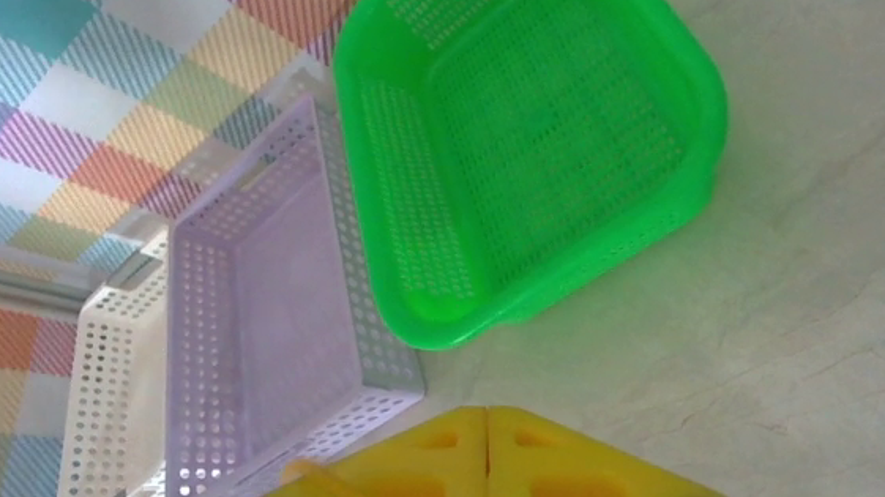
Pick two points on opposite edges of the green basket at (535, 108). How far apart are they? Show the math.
Physical size: about 26.6 cm
Opposite edges: (354, 190), (665, 2)
Size in pixels = sqrt((665 - 354)^2 + (190 - 2)^2) = 363 px
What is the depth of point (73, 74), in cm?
65.0
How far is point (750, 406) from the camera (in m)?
0.35
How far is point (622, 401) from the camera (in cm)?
40.2
